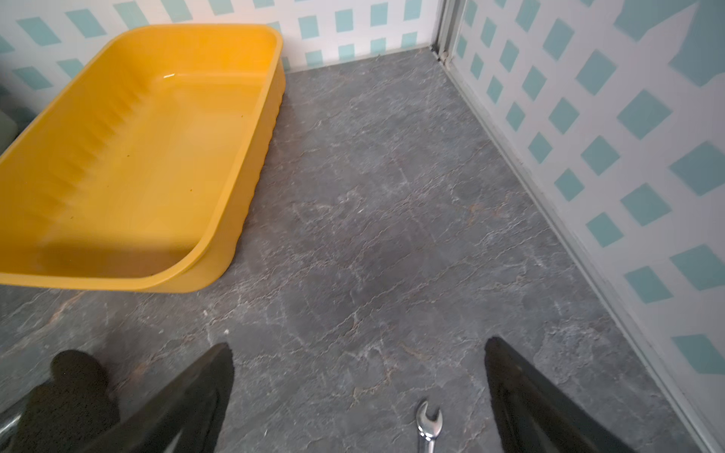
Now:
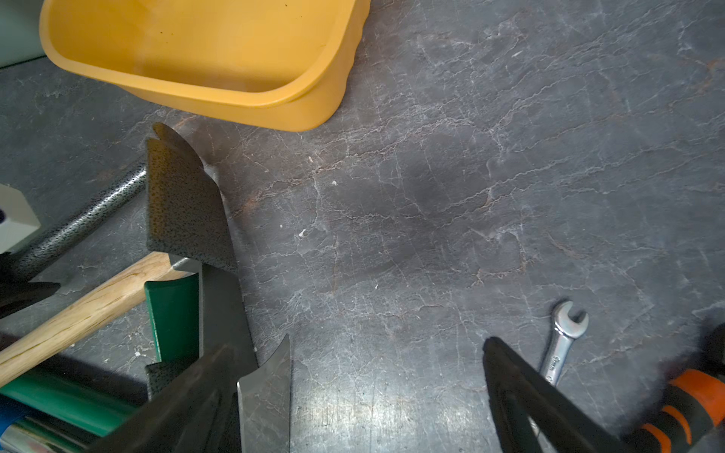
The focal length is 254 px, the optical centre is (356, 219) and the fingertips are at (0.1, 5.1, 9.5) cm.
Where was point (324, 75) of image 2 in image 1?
[208, 249]
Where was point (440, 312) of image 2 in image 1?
[326, 445]
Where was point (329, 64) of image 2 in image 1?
[210, 241]
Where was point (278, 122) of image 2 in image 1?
[174, 288]
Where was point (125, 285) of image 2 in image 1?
out of view
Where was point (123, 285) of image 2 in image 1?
out of view
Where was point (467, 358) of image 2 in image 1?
out of view
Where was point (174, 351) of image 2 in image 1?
out of view
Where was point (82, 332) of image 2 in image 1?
out of view
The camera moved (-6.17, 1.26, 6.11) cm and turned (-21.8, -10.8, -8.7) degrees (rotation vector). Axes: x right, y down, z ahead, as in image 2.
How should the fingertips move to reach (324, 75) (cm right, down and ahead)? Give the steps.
Same point in image 1: (208, 249)
Lens distortion: small, but non-square pixels can throw off triangulation
Depth by eye ≈ 15.5 cm
Right of the camera ≈ -1.9 cm
Down from the camera ≈ -8.2 cm
From the fingertips = (right, down, depth) - fingertips = (-1.9, -8.2, 15.5) - (0.1, 5.1, 9.5) = (-2.0, -13.3, 6.0) cm
If I closed now, would that point be between the fingertips? no
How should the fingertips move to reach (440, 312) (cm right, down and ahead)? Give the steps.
Same point in image 1: (326, 445)
Lens distortion: small
Without the rotation = (326, 445) rotated by (21.8, 10.8, 8.7) degrees = (355, 307)
Shift in x = 355 - 440 = -85 px
Pixels from centre = 355 - 356 = -1 px
Depth = (focal length · move right - pixels from centre · move ahead) / shift = (254 · (-6.17) - (-1) · 6.11) / (-85) = (-1567.18 - (-6.11)) / (-85) = -1561.07 / (-85) = 18.4 cm
Right of the camera ≈ 6.1 cm
Down from the camera ≈ 6.3 cm
From the fingertips = (right, down, depth) - fingertips = (6.1, 6.3, 18.4) - (0.1, 5.1, 9.5) = (6.0, 1.2, 8.9) cm
If I closed now, would that point be between the fingertips? no
